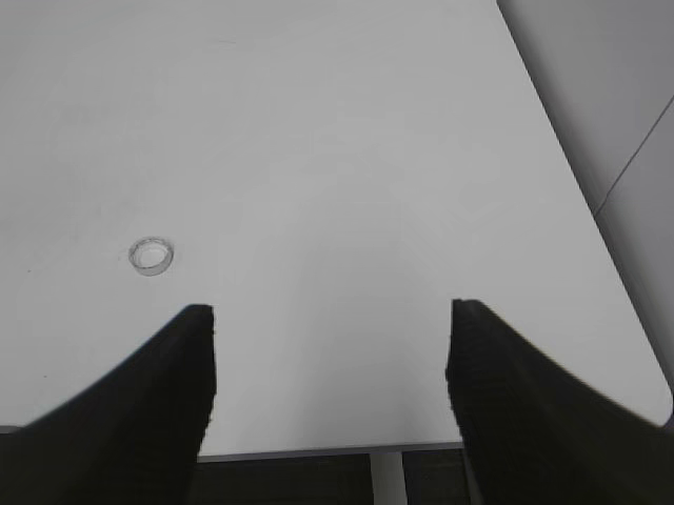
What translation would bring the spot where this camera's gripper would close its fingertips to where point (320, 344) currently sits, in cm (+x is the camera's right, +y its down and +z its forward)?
(-1.2, 5.4, 24.9)

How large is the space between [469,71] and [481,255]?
23.9cm

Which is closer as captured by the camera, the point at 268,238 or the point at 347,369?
the point at 347,369

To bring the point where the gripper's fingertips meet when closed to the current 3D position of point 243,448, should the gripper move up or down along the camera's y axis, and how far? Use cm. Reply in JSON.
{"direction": "down", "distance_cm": 11.0}

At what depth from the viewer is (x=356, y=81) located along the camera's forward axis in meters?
0.544

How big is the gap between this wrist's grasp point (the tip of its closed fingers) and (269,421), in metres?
0.242

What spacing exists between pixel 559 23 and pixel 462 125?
0.524 ft

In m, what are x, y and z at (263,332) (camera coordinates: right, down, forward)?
(-0.055, 0.072, 0.374)

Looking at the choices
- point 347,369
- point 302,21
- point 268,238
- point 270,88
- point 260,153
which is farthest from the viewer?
point 302,21

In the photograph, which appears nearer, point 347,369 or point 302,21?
point 347,369

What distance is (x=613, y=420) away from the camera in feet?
0.239

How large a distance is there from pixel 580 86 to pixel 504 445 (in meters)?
0.499

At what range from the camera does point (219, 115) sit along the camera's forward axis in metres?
0.507

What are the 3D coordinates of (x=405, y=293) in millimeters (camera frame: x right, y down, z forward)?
(51, 46, 397)

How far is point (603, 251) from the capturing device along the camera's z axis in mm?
425

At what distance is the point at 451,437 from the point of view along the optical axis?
337 millimetres

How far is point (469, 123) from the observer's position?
511 millimetres

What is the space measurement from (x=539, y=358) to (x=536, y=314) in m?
0.322

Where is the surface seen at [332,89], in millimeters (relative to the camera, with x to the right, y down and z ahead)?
(-7, -148, 535)

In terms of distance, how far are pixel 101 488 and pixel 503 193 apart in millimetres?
437

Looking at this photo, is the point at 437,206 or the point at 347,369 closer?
the point at 347,369

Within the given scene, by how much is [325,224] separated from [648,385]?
262 mm

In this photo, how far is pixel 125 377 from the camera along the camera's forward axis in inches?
3.39

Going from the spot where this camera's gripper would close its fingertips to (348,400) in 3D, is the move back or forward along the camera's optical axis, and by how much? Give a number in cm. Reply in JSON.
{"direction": "forward", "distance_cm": 22.7}

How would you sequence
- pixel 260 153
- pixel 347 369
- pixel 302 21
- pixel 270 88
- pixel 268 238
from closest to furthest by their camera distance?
pixel 347 369 → pixel 268 238 → pixel 260 153 → pixel 270 88 → pixel 302 21

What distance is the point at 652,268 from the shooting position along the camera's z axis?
41.7cm

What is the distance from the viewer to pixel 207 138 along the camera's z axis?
0.488m
